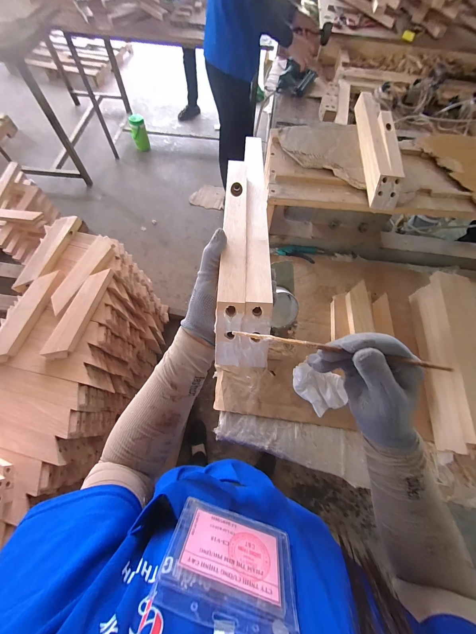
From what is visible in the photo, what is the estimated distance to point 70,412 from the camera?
0.613 metres

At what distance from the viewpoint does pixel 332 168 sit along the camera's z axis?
64.1 centimetres

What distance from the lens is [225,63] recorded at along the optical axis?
1050mm

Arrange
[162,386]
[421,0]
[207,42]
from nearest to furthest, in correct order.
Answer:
1. [162,386]
2. [207,42]
3. [421,0]

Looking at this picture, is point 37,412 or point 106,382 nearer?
point 37,412

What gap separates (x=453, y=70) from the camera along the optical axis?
1311mm

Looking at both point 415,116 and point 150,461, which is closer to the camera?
point 150,461

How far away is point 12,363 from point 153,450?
0.633 m

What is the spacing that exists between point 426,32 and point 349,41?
46.0 centimetres

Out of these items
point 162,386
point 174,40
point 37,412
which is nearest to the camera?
point 162,386

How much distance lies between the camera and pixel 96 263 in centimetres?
76.8

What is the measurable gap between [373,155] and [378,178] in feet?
0.341

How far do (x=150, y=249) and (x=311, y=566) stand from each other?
70.43 inches

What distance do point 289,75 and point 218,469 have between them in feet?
5.617

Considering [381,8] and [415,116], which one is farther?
[381,8]

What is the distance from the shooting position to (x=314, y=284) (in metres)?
0.783

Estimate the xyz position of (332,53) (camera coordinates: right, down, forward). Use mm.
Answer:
(528, -1468, 1308)

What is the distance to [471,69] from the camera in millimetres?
1313

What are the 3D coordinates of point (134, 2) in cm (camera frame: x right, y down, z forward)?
(-66.8, -202.5, 151.6)

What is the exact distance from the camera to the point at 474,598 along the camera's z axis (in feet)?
0.826

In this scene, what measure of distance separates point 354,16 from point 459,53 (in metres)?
0.622

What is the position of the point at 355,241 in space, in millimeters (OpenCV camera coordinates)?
(427, -274, 854)

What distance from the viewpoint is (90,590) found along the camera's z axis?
0.154 meters
